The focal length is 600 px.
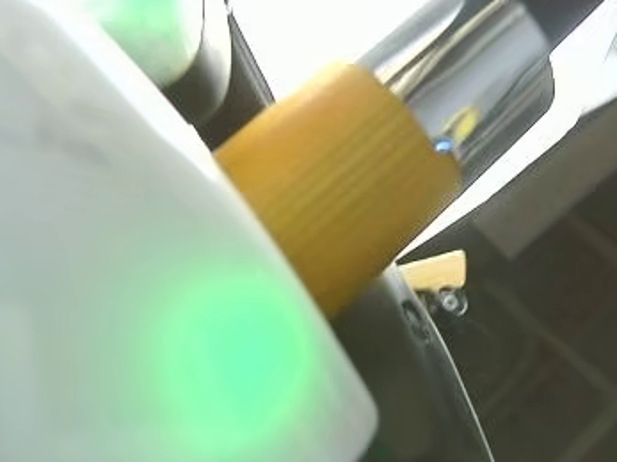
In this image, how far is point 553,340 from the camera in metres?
1.910

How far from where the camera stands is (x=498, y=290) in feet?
6.404

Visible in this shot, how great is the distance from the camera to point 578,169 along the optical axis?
6.428 feet

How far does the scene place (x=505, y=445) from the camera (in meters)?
1.898

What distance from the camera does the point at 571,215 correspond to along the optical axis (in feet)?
6.381

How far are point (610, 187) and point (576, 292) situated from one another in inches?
15.05

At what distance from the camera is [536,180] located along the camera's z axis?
1.967 m

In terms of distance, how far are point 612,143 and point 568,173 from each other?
0.196 m

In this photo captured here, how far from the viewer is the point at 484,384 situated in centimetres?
193.1

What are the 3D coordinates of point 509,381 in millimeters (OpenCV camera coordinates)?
(673, 504, 1919)

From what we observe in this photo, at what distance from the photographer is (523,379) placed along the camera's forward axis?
1912 mm

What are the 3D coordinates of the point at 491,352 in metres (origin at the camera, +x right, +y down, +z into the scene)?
(0.616, 0.410, 1.937)

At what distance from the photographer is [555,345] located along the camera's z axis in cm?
190.7

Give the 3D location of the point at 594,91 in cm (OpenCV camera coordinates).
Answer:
(34.3, -16.8, 68.0)
